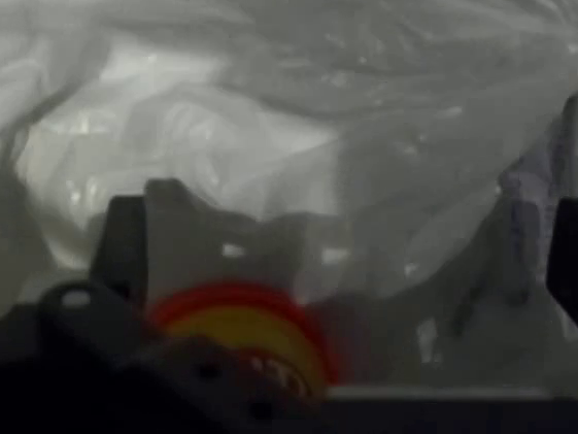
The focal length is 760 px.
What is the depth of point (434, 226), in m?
0.177
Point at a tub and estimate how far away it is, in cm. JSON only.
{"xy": [247, 330], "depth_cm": 16.4}
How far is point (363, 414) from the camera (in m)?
0.089
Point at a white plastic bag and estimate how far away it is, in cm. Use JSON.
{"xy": [206, 43], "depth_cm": 16.4}
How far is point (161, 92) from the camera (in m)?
0.167
